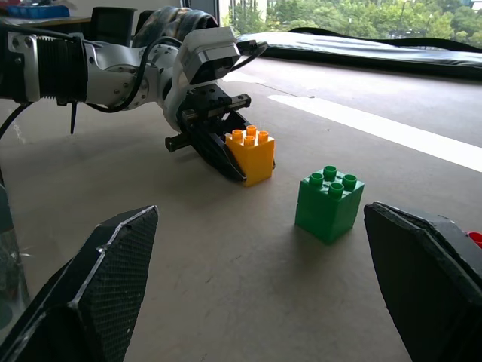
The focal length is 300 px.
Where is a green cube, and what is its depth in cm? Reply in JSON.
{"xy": [330, 194], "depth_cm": 18.9}
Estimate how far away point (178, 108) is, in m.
0.298
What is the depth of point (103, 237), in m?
0.072
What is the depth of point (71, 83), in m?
0.288
